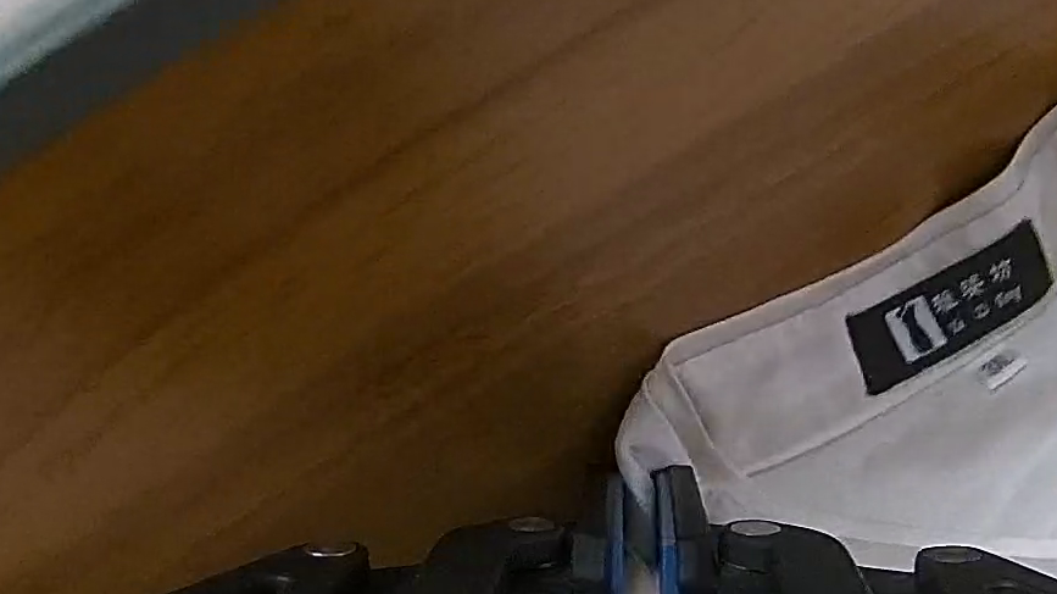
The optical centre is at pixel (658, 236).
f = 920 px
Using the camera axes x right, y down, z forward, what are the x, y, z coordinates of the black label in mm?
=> 59, 17, 189
